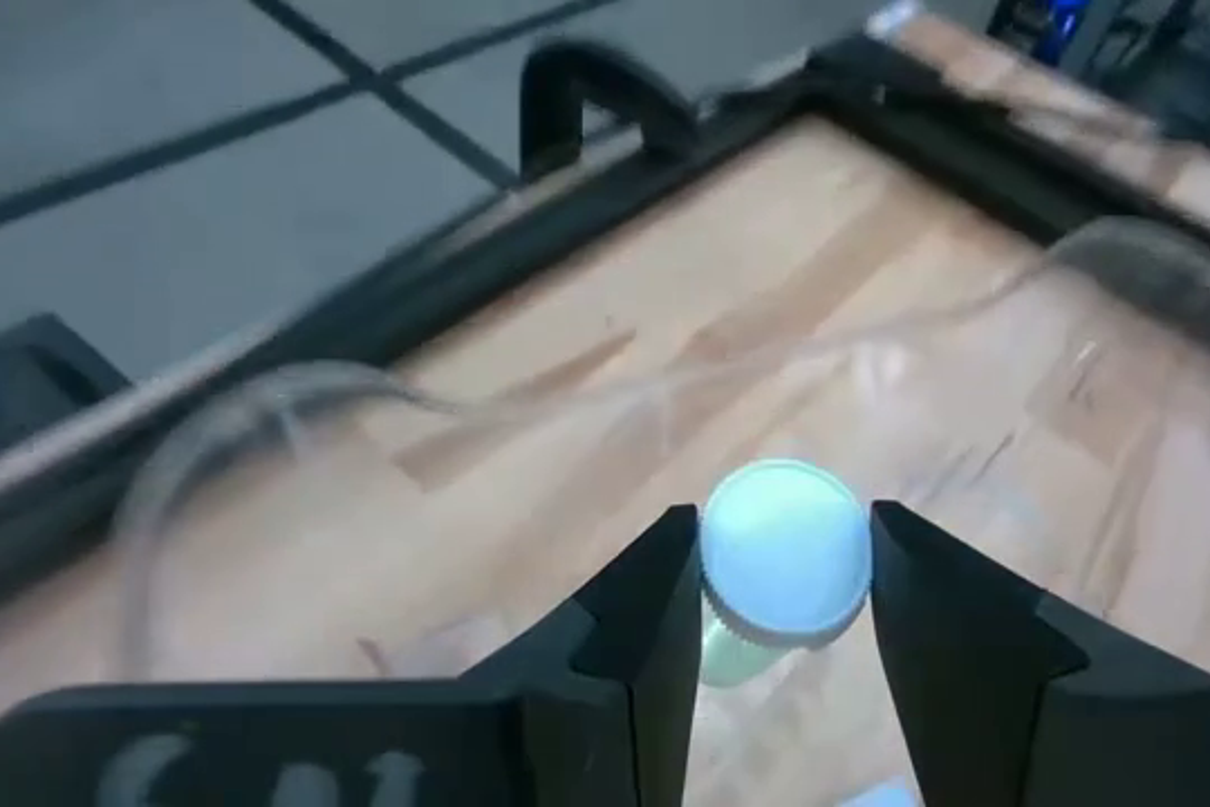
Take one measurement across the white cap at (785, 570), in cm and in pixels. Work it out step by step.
Physical span ≈ 2.7 cm
Edge pixels: (785, 460), (785, 644)
Span in pixels = 644 − 460 = 184 px
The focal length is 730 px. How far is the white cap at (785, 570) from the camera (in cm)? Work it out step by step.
Distance = focal length × physical span ÷ span in pixels = 730 × 2.7 ÷ 184 = 10.7 cm
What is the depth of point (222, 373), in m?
0.24
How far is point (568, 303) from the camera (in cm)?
29.5
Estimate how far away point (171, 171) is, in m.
1.43
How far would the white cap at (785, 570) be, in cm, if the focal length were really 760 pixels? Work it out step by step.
Distance = focal length × physical span ÷ span in pixels = 760 × 2.7 ÷ 184 = 11.2 cm
